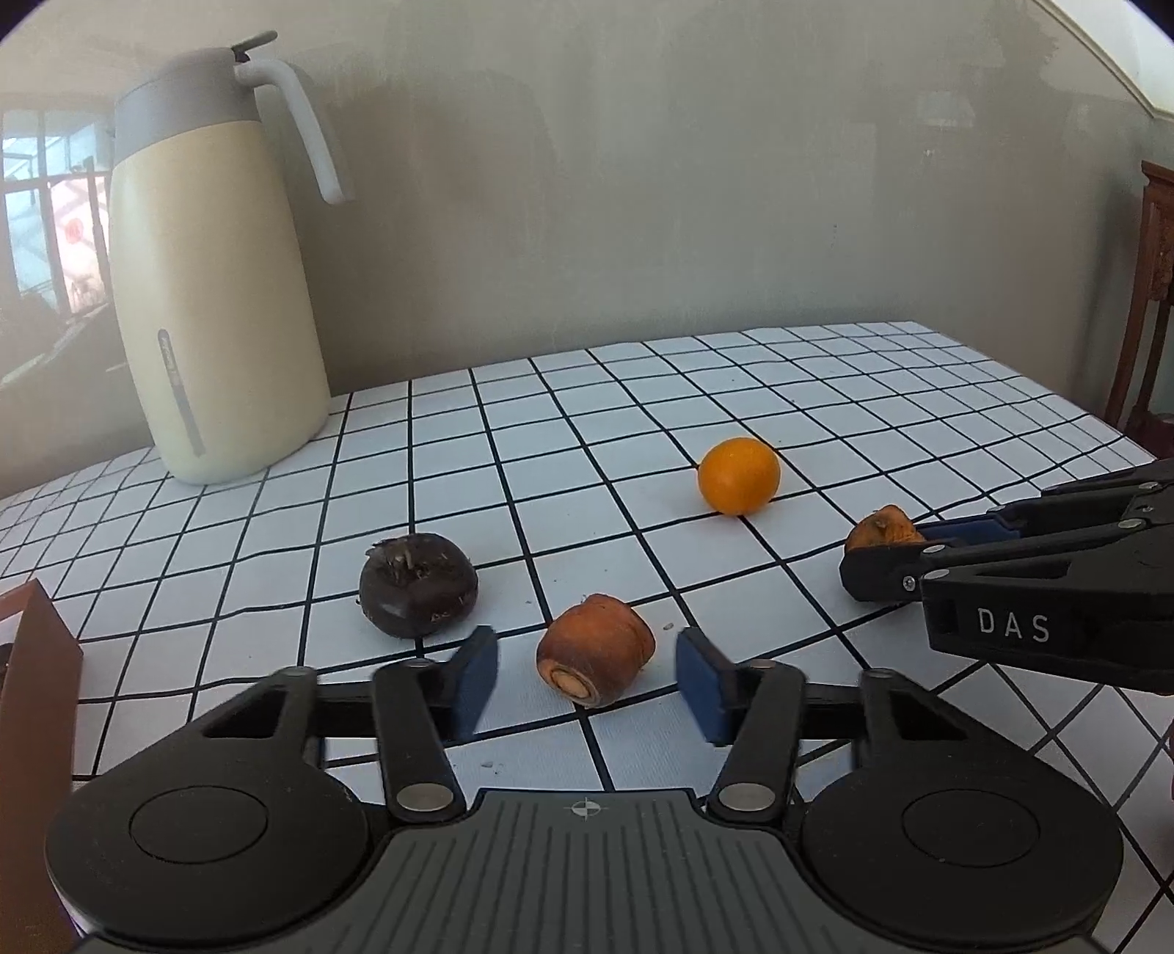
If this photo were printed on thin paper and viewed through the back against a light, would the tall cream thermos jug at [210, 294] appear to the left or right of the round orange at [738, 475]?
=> right
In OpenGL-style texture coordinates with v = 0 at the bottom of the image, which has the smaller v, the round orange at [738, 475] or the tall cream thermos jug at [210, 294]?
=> the round orange
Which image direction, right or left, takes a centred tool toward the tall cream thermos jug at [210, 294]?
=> left
